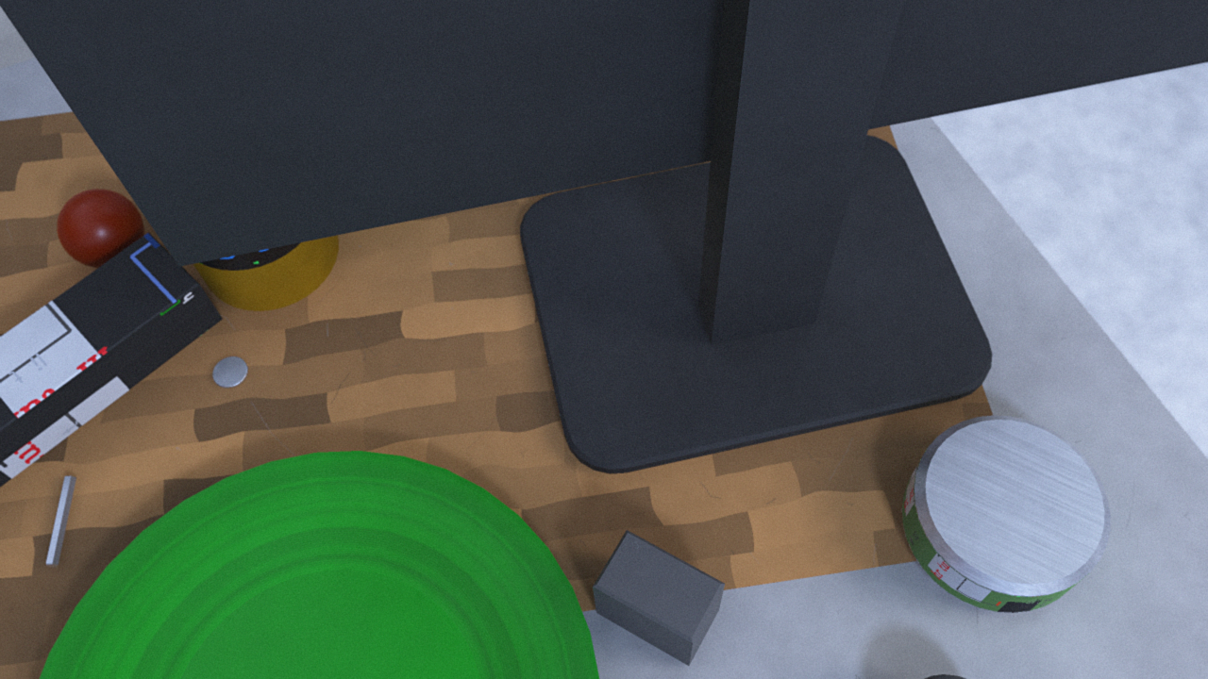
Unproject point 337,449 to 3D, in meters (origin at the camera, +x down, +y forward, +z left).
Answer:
(0.055, 0.535, 0.133)

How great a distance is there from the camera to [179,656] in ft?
1.58

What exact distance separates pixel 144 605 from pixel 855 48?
385mm

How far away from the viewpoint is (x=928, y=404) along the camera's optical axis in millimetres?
531

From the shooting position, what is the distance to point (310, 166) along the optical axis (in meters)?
0.41

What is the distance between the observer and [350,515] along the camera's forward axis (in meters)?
0.50

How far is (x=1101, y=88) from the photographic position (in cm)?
156.6

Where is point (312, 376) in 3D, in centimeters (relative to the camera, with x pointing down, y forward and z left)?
(1.9, 55.5, 15.1)

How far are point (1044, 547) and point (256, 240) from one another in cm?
35.7

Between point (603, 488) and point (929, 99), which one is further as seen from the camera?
point (603, 488)

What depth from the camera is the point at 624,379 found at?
537 mm

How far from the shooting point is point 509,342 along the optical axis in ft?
1.84

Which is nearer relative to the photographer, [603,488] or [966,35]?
[966,35]

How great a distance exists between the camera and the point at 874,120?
45.8 cm

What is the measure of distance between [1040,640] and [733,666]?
0.14 metres

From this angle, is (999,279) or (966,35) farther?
(999,279)

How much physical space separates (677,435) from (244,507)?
207 millimetres
